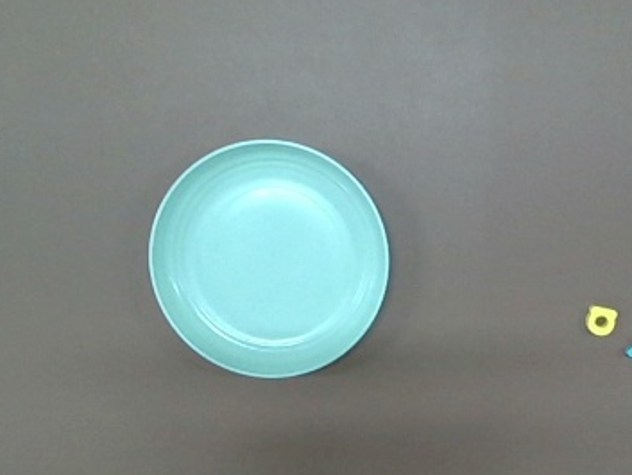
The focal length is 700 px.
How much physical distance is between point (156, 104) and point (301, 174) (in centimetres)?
13.3

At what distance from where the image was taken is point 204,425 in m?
0.622

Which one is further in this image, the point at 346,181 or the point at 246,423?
the point at 246,423

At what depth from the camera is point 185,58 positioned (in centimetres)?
60.3

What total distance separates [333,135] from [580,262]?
0.788 ft

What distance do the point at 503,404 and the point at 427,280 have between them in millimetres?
133

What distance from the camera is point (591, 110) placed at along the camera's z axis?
0.579 m

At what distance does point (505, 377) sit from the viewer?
598 millimetres

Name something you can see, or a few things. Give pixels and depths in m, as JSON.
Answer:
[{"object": "green plate", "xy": [269, 257], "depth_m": 0.602}]

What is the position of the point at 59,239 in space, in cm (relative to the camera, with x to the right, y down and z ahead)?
(-21.6, 0.3, 62.1)

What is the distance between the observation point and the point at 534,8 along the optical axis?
1.894ft

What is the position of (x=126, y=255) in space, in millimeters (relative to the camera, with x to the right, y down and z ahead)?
(-161, 17, 617)

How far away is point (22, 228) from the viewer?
2.042 ft

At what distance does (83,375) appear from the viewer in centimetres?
62.7

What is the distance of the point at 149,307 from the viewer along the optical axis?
0.619 metres

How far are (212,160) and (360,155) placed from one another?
12.2 centimetres
